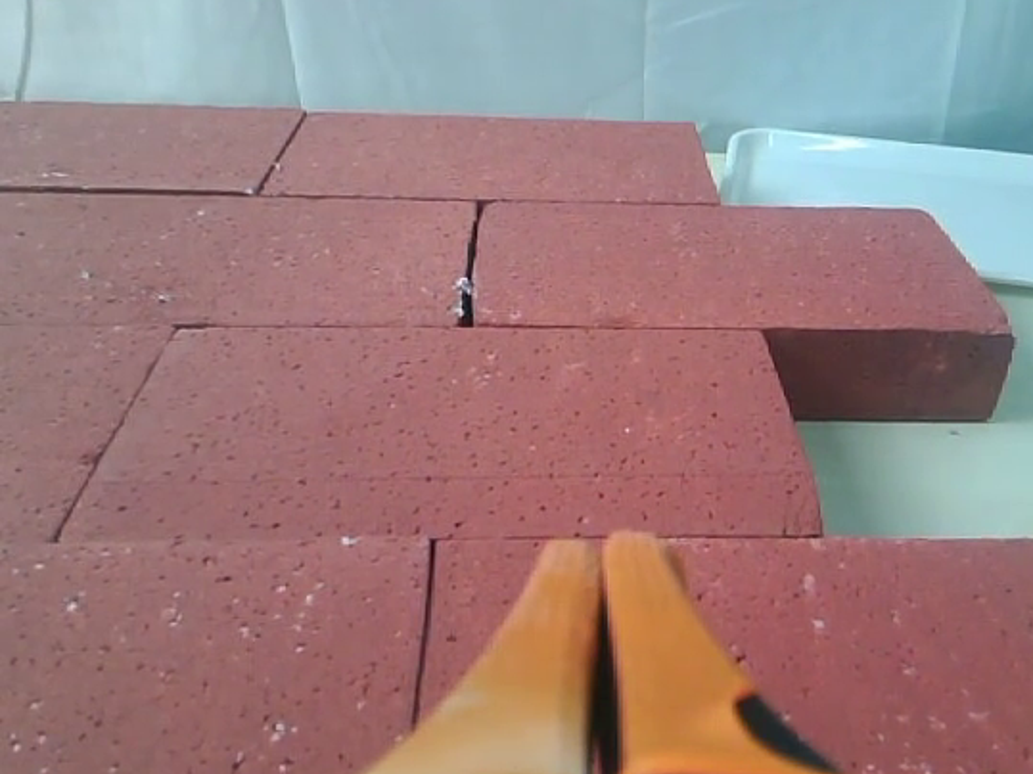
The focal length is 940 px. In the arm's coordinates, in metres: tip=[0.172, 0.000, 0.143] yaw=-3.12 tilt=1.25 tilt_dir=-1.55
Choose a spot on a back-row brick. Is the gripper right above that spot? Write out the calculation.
Back-row brick: pixel (884, 328)
Where the gripper would land: below the picture
Offset right in the picture ≈ 0.119 m
Offset up in the picture ≈ 0.246 m
Picture right, in the arm's axes = (cos(yaw), sin(yaw)) = (cos(-3.12), sin(-3.12)) = (-1.000, -0.022)
Picture up, in the arm's axes = (-sin(yaw), cos(yaw)) = (0.022, -1.000)
Move = offset right × picture right + offset up × picture up = 0.119 × (-1.000, -0.022) + 0.246 × (0.022, -1.000) = (-0.114, -0.249) m
New position = tip + move = (0.172, 0.000) + (-0.114, -0.249) = (0.058, -0.249) m
Length of the move = √((-0.114)² + (-0.249)²) = 0.274 m
Lined up (within 0.02 m)? 0.274 ≥ 0.02, so no
